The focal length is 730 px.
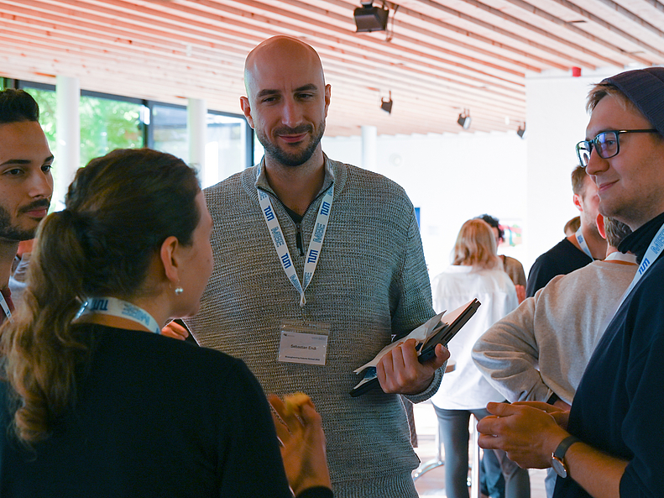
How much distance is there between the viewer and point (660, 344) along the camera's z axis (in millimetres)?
1296

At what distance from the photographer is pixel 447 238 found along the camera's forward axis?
15.9 metres

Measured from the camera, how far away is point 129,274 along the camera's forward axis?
3.97 feet

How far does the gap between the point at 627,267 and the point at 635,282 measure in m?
1.12

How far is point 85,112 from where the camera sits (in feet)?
37.5

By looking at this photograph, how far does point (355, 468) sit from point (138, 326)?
891 mm

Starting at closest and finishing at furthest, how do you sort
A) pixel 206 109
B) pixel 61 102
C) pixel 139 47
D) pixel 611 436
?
pixel 611 436 → pixel 139 47 → pixel 61 102 → pixel 206 109

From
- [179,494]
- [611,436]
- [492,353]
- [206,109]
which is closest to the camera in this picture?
[179,494]

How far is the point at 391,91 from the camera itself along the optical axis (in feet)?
34.7

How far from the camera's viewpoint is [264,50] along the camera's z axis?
6.70ft

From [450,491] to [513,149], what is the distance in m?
11.6

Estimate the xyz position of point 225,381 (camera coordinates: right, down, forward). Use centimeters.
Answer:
(-16, 20, 111)

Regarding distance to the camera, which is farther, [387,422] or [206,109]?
[206,109]

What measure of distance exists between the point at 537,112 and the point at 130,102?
6.66m

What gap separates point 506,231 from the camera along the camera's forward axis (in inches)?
598

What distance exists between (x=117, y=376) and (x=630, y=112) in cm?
119

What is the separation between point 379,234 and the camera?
2053mm

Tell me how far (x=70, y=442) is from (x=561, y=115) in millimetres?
8648

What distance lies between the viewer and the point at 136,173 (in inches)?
47.8

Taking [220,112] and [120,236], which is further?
[220,112]

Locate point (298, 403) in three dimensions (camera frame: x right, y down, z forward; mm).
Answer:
(-62, 283, 1331)

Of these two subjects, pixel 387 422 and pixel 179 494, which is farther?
pixel 387 422

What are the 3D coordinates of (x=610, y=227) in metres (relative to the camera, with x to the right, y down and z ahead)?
(0.95, -0.07, 2.49)
